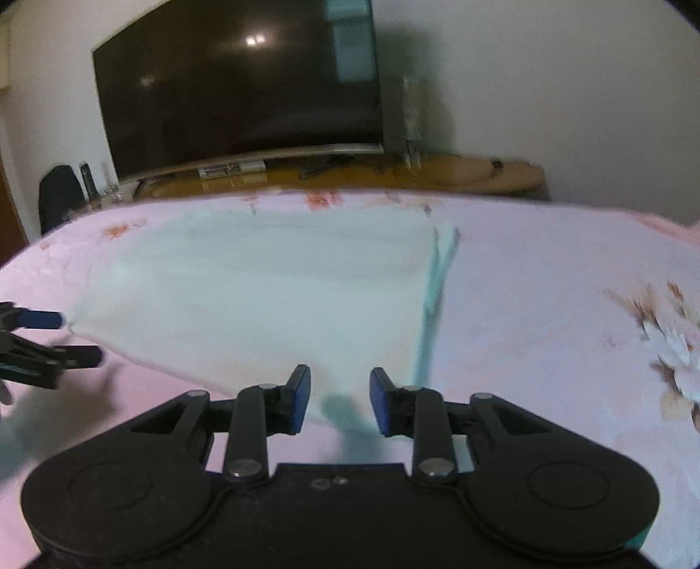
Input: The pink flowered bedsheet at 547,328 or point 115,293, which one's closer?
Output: Going with the pink flowered bedsheet at 547,328.
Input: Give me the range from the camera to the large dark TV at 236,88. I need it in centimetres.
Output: 84.6 cm from the camera.
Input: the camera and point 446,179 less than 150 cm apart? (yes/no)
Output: Yes.
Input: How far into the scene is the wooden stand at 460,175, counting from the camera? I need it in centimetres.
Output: The wooden stand at 460,175 sits about 83.5 cm away.
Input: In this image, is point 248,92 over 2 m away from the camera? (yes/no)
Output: No.
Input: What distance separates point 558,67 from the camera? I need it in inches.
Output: Its depth is about 28.2 in.
